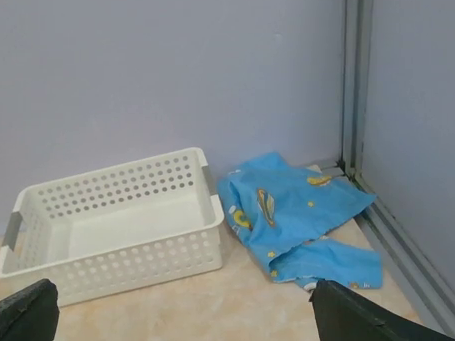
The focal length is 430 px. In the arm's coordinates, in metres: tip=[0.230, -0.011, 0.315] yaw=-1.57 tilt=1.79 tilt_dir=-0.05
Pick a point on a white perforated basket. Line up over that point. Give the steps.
White perforated basket: pixel (126, 260)
Where the gripper would land: below the picture
Offset right in the picture ≈ -0.131 m
Offset up in the picture ≈ 0.306 m
Picture right, in the arm's axes = (cos(yaw), sin(yaw)) = (cos(-1.57), sin(-1.57)) = (0.001, -1.000)
Picture up, in the arm's axes = (-sin(yaw), cos(yaw)) = (1.000, 0.001)
Move = offset right * picture right + offset up * picture up = -0.131 * (0.001, -1.000) + 0.306 * (1.000, 0.001) = (0.306, 0.131) m
Target = tip + move = (0.230, -0.011) + (0.306, 0.131) = (0.536, 0.120) m
Length of the move = sqrt(0.306^2 + 0.131^2) = 0.333 m
Already lined up (within 0.02 m)? 0.333 >= 0.02, so no
